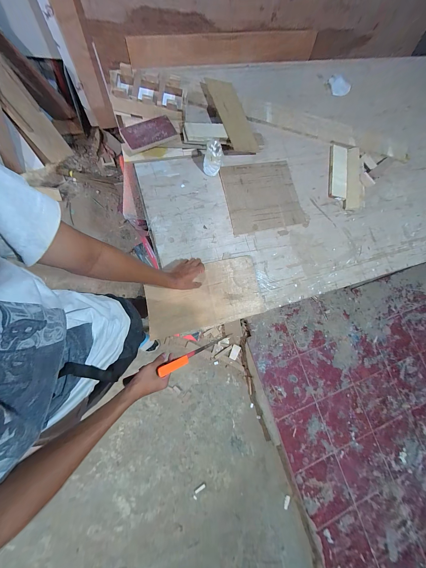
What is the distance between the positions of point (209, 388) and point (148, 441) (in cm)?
46.2

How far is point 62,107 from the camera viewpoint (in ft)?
4.22

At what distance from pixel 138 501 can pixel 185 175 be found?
1703mm

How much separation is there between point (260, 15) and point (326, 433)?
98.06 inches

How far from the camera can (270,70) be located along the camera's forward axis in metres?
0.94

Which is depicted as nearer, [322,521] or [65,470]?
[65,470]

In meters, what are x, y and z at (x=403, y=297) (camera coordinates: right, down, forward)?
(1.418, 0.104, 1.500)

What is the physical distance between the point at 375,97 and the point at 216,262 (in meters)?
1.28

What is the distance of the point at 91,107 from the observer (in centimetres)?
129.0

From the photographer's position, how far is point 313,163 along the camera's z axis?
90.5 centimetres

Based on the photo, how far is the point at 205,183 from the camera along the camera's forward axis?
2.666 feet

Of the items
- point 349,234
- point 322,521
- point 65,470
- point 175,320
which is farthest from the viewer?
point 322,521

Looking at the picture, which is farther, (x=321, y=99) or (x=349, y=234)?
(x=321, y=99)

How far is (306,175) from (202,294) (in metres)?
0.71

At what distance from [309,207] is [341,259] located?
0.26 m

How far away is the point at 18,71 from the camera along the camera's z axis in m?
1.09

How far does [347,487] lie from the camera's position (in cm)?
116.2

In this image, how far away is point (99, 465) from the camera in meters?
1.14

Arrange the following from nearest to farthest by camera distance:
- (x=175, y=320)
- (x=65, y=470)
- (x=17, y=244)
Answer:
(x=17, y=244) < (x=65, y=470) < (x=175, y=320)

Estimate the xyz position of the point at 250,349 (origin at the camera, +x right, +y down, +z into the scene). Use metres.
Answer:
(0.243, 0.428, 1.312)

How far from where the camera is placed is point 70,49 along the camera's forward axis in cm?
102.1

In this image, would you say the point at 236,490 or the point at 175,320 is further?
the point at 236,490

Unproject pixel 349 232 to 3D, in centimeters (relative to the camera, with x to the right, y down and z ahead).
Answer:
(58.9, -22.2, 87.2)
